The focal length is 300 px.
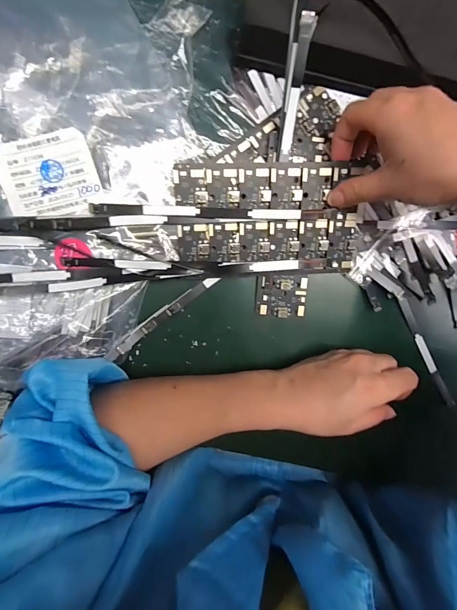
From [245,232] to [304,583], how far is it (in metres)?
0.206

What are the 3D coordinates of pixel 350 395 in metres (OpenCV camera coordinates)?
(0.081, 0.060, 0.201)

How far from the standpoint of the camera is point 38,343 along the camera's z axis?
0.214 metres

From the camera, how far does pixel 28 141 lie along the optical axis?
19.6 centimetres

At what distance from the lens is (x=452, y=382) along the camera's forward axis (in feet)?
0.853

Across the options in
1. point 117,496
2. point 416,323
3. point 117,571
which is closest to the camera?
point 117,571

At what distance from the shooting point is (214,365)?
24.8 cm

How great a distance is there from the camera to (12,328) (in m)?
0.205

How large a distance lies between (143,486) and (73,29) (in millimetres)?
291

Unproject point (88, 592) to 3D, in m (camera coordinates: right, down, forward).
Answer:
(-0.060, 0.123, 0.130)

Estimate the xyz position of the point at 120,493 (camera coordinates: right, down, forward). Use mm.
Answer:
(-62, 108, 174)

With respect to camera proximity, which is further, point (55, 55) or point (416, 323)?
point (416, 323)

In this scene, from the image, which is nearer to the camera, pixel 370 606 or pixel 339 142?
pixel 370 606

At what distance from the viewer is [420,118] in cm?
15.7

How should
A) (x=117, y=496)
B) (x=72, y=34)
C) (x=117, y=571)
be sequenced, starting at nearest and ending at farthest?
1. (x=117, y=571)
2. (x=117, y=496)
3. (x=72, y=34)

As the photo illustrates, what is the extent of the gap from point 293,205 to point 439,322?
6.58 inches

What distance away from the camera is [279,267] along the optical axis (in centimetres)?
22.7

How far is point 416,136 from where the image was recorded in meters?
0.158

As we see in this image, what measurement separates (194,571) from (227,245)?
19.3 centimetres

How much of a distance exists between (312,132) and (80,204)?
0.571ft

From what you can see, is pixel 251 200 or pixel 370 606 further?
pixel 251 200

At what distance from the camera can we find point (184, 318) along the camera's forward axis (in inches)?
9.40

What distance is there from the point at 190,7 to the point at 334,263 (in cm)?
20.4
